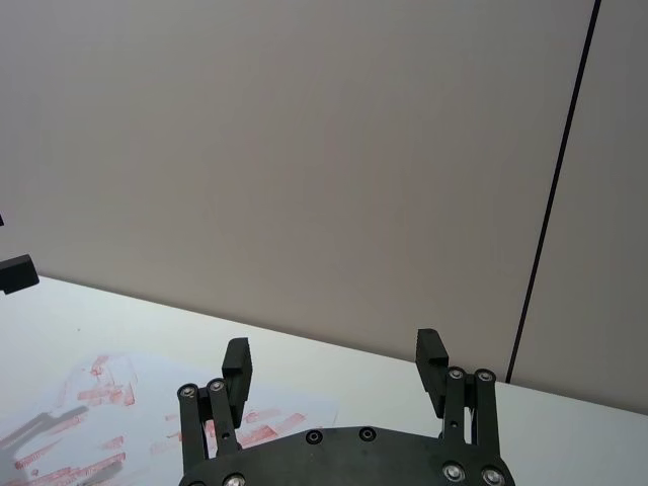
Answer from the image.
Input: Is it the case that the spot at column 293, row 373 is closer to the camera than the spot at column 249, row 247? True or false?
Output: True.
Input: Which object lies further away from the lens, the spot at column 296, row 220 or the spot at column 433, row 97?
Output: spot at column 296, row 220
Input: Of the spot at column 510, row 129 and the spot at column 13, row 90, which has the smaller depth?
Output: spot at column 510, row 129
